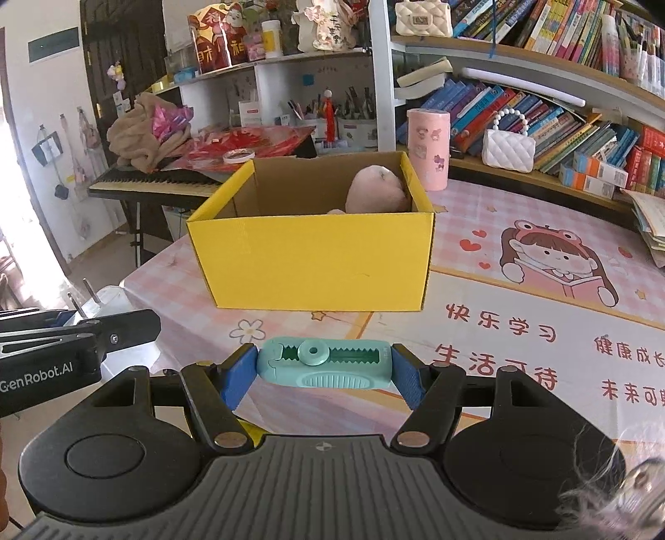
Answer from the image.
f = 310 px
(1) How far from the camera would you say the surface at (x=238, y=59) is (cm)?
Solution: 78.9 cm
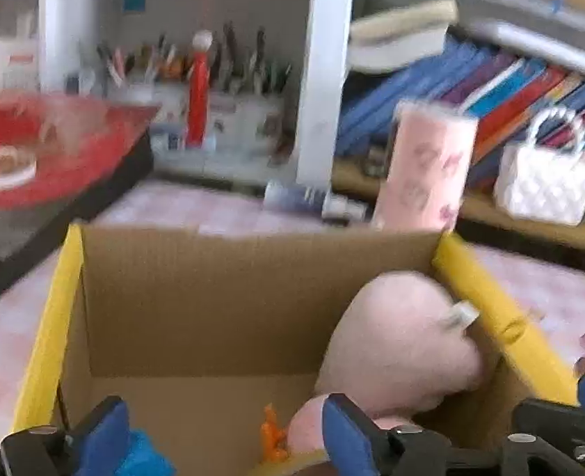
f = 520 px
(2) How far from the camera would you say the surface at (x=302, y=125) is (cm)?
Solution: 59.5 cm
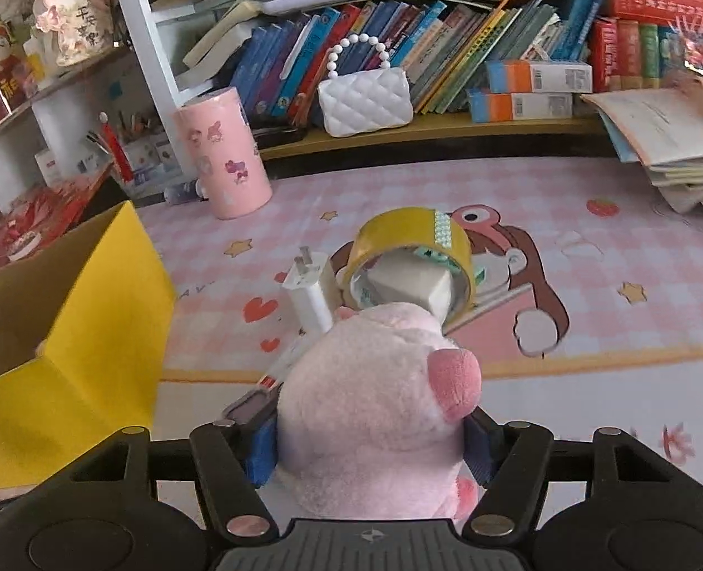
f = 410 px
(3) How far from the camera would you say the surface at (x=327, y=121) is (cm)?
Solution: 54.6 cm
